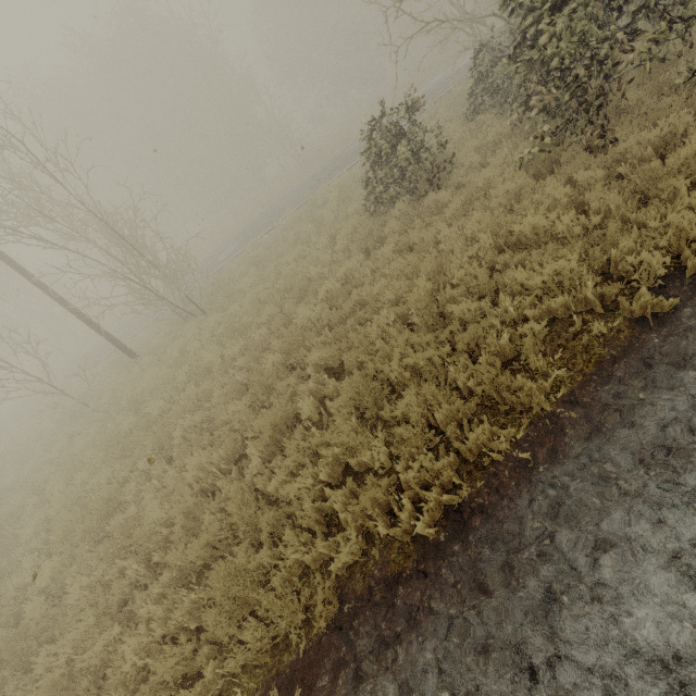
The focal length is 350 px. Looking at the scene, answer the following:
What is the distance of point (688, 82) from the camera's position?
6176 millimetres

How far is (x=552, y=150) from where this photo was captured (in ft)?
24.2

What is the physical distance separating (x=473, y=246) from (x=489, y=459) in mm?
3749

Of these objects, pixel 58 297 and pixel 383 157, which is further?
pixel 58 297

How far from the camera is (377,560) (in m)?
3.77

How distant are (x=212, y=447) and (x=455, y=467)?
5.09m

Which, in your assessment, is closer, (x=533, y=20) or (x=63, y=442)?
(x=533, y=20)

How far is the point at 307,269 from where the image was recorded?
1022 centimetres

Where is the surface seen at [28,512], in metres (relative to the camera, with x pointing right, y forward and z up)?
(-8.56, 9.34, -4.42)

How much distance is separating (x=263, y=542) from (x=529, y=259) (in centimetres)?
546

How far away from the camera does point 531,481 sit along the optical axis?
350cm

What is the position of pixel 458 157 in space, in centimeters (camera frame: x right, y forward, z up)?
(301, 948, 520)

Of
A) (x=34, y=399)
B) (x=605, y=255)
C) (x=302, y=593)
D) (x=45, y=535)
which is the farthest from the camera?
(x=34, y=399)

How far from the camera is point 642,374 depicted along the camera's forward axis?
3619mm

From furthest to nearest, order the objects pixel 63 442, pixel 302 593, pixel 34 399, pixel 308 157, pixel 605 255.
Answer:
pixel 308 157 > pixel 34 399 > pixel 63 442 > pixel 605 255 > pixel 302 593

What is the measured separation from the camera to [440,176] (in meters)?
9.47

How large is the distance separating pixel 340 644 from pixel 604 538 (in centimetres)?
264

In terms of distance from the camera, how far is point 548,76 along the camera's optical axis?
7312 millimetres

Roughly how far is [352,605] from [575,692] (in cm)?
194

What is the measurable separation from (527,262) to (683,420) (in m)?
2.75

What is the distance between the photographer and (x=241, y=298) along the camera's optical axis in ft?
39.6
